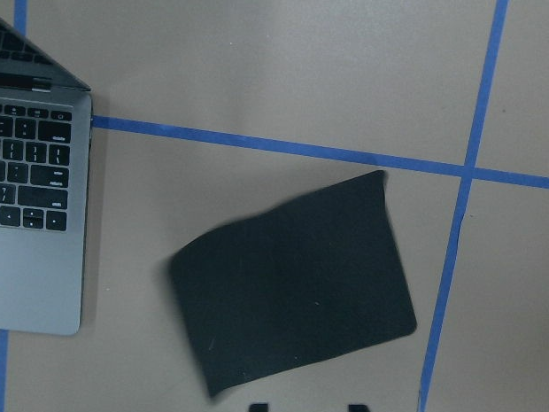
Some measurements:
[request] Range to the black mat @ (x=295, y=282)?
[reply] Somewhere near 0.367 m.
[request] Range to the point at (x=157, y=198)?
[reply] Somewhere near 0.354 m.
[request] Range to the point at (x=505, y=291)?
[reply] Somewhere near 0.376 m.
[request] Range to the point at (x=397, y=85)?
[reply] Somewhere near 0.347 m.
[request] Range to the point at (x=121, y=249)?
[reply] Somewhere near 0.359 m.
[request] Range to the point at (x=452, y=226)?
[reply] Somewhere near 0.366 m.
